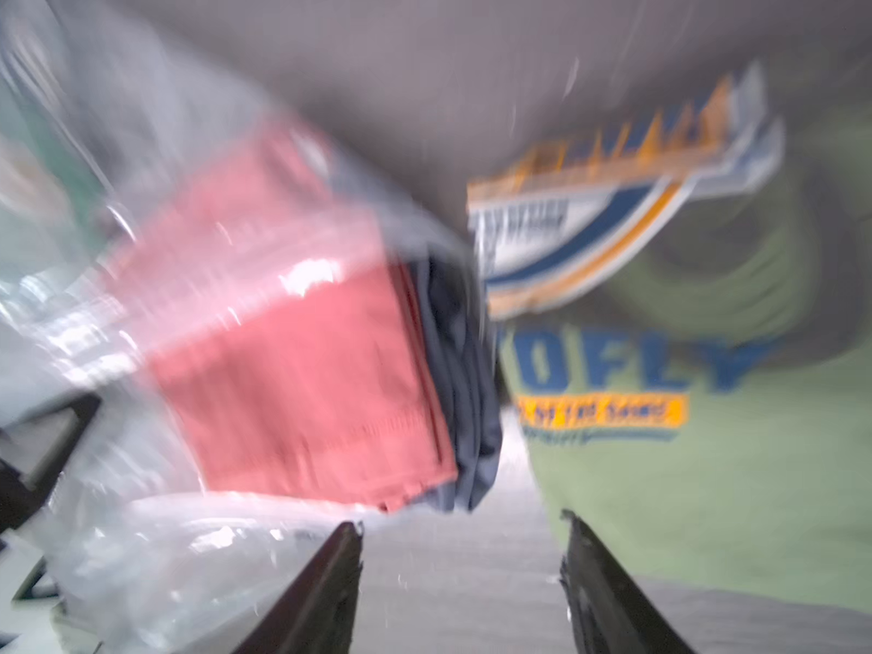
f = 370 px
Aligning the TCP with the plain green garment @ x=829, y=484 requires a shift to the right.
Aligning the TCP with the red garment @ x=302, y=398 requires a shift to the left.
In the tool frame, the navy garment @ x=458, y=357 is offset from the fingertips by 1 centimeter to the left, 0 centimeters up and 8 centimeters forward.
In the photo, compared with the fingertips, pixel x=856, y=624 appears lower.
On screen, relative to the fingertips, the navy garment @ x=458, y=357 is higher.
